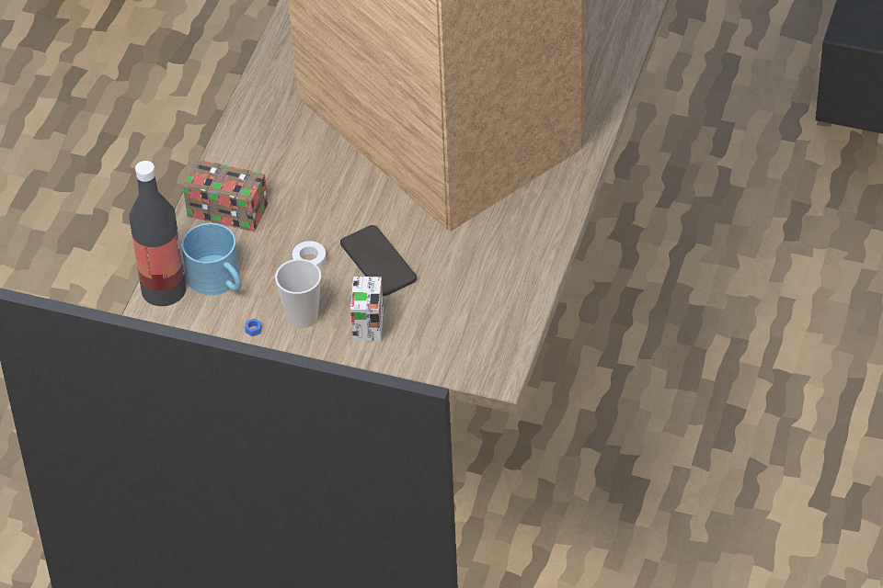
The camera is separated from the box located at column 225, row 195 by 4.96 meters.
Between point column 88, row 253 and the nut located at column 253, row 323, the object deeper in the scene is point column 88, row 253.
Point column 835, row 130 lies at roughly 6.03 meters from the camera.
By my estimate, the mug located at column 211, row 259 is 4.97 meters from the camera.
The camera is separated from point column 265, row 578 by 4.66 meters.
